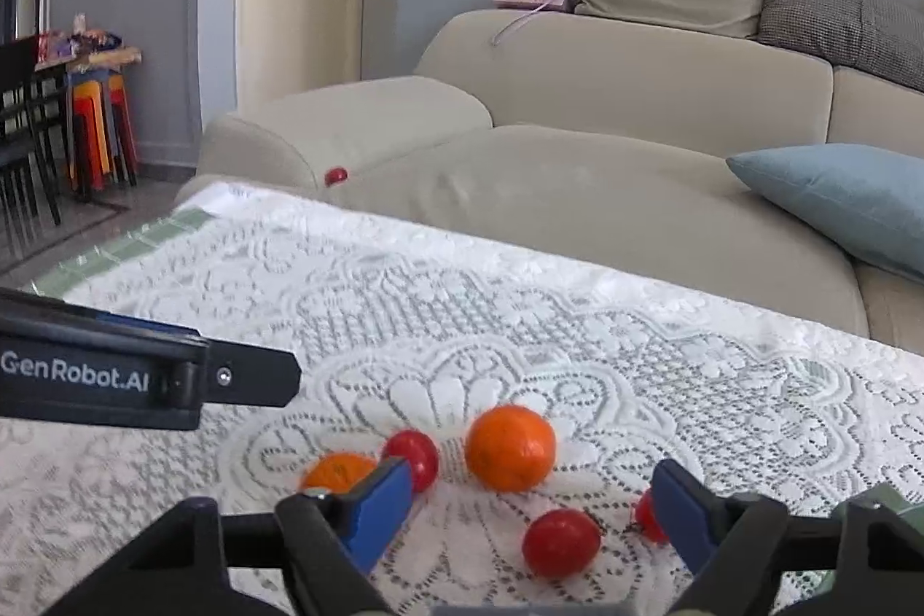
Along the camera's viewing axis, the red tomato is 21.5 centimetres out.
The red tomato is roughly 3.5 centimetres across.
Between the sofa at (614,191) and the red tomato at (561,542), the distance is 55.3 centimetres.
